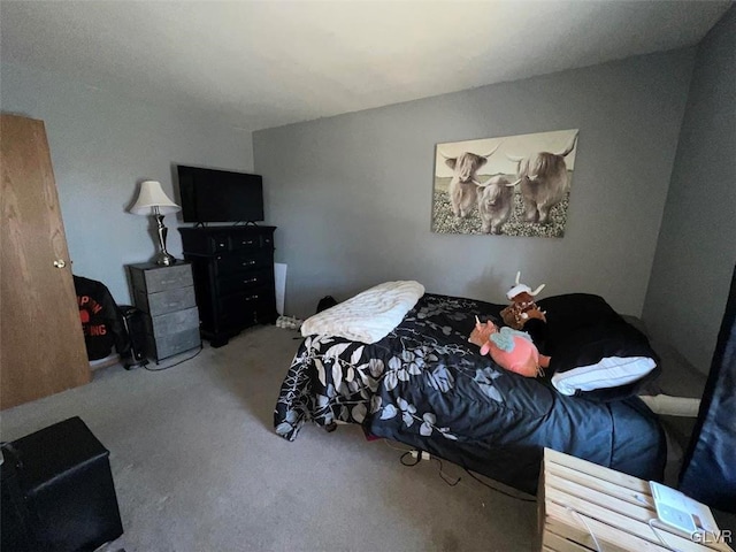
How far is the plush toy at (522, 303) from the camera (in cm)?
189.0
